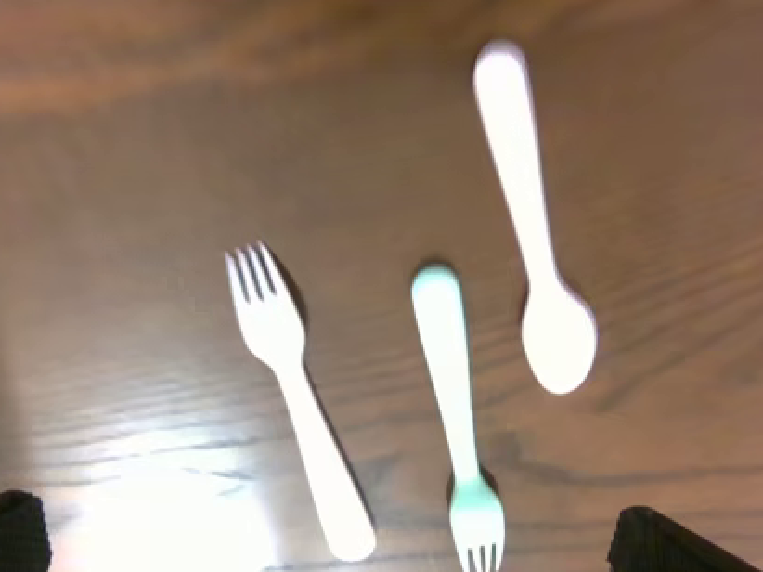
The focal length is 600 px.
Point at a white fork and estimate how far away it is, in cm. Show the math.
Pixel: (294, 392)
Opposite edges: (241, 250), (364, 558)
Size in pixels = sqrt((364 - 241)^2 + (558 - 250)^2) = 332 px
Physical size: about 16.4 cm
Distance from the camera = focal length * physical size / size in pixels = 600 * 16.4 / 332 = 29.6 cm
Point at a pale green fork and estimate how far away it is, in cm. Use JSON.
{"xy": [457, 413], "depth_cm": 28.9}
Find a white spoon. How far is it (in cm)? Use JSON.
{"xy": [543, 218], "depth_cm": 27.5}
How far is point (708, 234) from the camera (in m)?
0.281
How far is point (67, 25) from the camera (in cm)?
25.2
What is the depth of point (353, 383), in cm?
28.6
